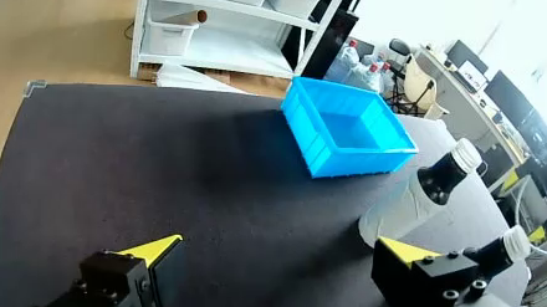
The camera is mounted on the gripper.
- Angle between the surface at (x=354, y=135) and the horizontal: 1 deg
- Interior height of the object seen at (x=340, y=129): 67 mm
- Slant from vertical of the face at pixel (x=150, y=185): 90 deg
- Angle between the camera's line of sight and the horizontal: 43 deg
